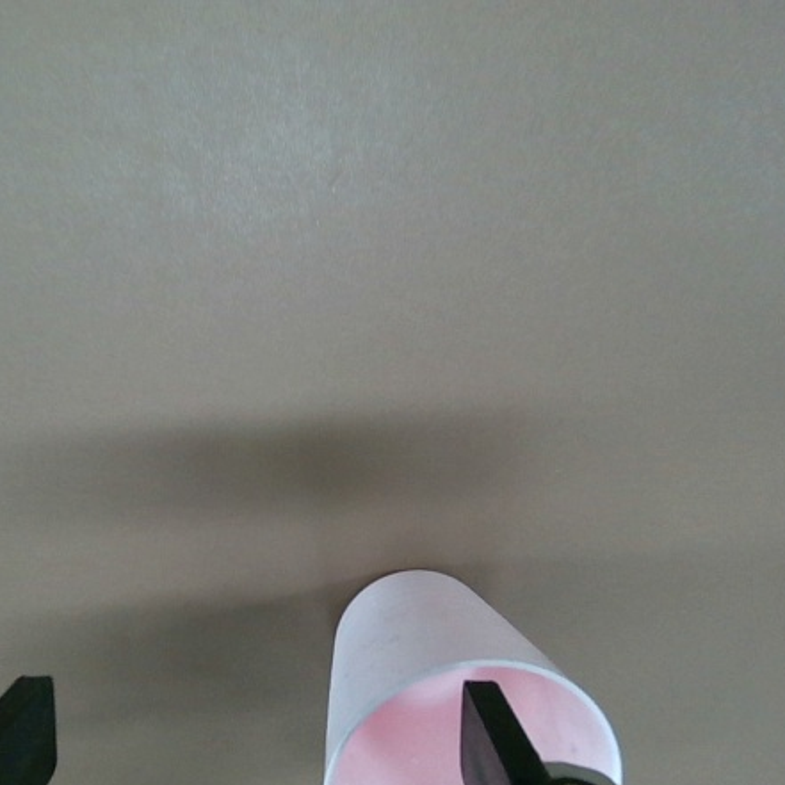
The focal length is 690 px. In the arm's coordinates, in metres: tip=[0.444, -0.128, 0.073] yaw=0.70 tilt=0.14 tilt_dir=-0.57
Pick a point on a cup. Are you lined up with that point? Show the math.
Cup: pixel (415, 636)
Spot straight below the gripper: (265, 564)
Gap right in the picture: about 0.041 m
Gap up in the picture: about 0.003 m
Picture right, in the arm's axes = (cos(yaw), sin(yaw)) = (cos(0.70), sin(0.70)) = (0.765, 0.644)
Picture up, in the arm's axes = (-sin(yaw), cos(yaw)) = (-0.644, 0.765)
Move = gap right * picture right + gap up * picture up = 0.041 * (0.765, 0.644) + 0.003 * (-0.644, 0.765) = (0.029, 0.029) m
Target = tip + move = (0.444, -0.128) + (0.029, 0.029) = (0.473, -0.099) m
Distance to move = sqrt(0.029^2 + 0.029^2) = 0.041 m
Lined up (within 0.02 m)? 0.041 >= 0.02, so no
